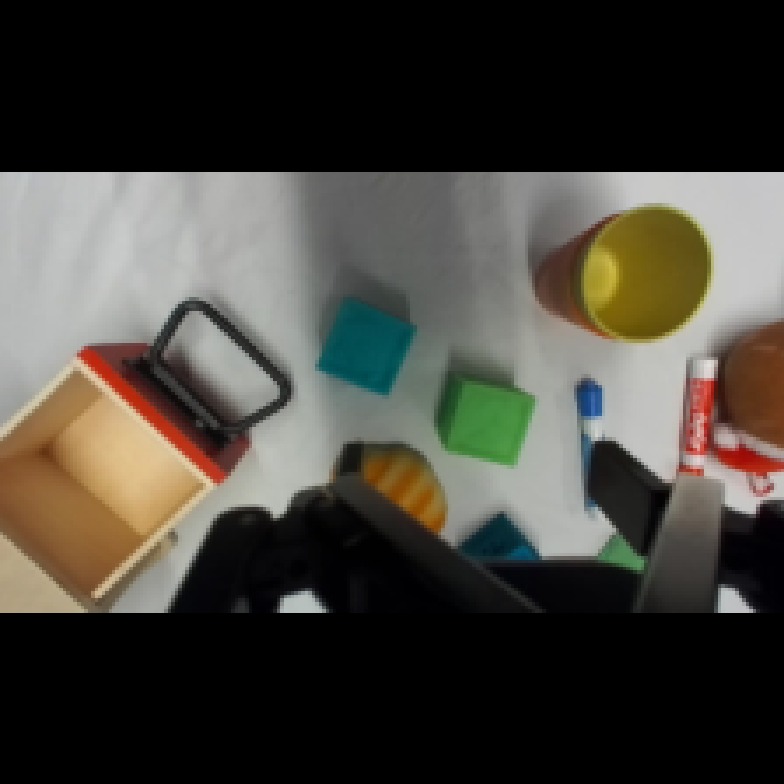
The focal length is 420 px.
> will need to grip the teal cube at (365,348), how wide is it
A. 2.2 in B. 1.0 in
A. 2.2 in
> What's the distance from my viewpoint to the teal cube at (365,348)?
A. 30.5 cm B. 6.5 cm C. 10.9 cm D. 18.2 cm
A. 30.5 cm
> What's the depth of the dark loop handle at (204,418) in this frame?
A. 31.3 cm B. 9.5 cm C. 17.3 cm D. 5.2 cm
A. 31.3 cm
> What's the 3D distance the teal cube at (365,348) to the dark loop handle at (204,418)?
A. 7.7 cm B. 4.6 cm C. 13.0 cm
C. 13.0 cm
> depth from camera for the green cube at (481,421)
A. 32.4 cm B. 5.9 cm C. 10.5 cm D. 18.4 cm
A. 32.4 cm
